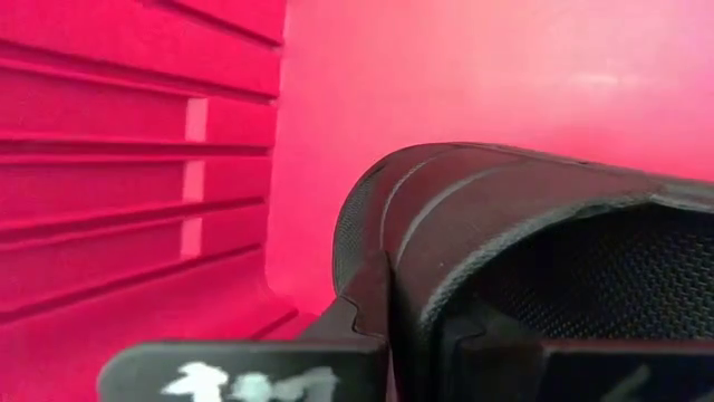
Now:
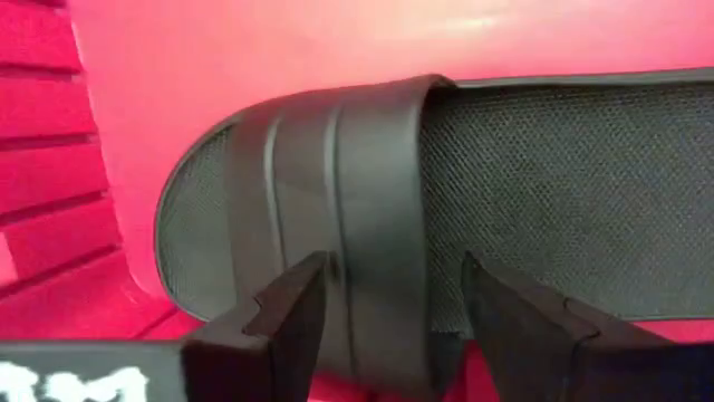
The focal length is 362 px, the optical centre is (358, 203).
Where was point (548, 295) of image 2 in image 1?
on the gripper
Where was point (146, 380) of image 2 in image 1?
on the gripper
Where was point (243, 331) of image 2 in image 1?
on the gripper
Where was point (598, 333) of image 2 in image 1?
on the gripper
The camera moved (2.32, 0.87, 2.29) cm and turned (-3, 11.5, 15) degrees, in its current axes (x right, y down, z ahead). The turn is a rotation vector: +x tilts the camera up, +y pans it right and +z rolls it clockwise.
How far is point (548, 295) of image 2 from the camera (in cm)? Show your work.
Match in image 1: it moves with the camera, so can't triangulate
Estimated depth ~ 7.3 cm
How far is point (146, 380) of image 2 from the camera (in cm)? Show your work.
Match in image 1: it moves with the camera, so can't triangulate
Estimated depth ~ 3.5 cm
